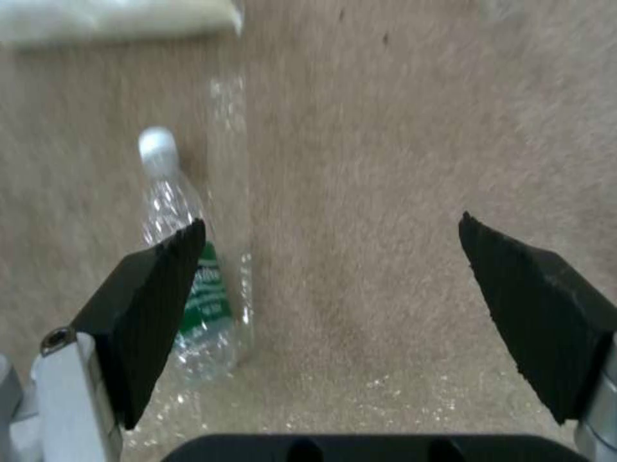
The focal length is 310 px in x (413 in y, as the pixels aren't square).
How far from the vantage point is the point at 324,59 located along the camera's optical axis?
1.085 feet

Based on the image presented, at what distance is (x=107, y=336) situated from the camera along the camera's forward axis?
0.07 m

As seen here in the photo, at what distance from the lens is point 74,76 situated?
1.105 feet

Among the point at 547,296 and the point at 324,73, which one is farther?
the point at 324,73

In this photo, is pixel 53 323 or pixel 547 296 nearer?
pixel 547 296

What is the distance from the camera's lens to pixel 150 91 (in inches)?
13.07

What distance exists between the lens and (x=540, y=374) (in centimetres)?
8.6

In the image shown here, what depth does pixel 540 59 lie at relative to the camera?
1.064 feet

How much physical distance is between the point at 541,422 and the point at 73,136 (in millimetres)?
508

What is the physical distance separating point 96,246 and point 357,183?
0.27m

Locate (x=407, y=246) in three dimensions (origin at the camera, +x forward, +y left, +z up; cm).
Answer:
(30.7, -9.5, -1.3)

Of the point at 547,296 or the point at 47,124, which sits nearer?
the point at 547,296

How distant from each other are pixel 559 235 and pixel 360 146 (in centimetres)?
20.4

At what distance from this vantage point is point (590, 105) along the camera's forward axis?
1.042 feet

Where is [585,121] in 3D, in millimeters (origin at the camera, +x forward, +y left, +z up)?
(316, -278, 81)

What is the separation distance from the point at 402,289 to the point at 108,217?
0.30m

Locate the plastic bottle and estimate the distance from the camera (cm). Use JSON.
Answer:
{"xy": [209, 290], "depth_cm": 24.8}

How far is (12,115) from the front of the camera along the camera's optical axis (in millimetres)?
334
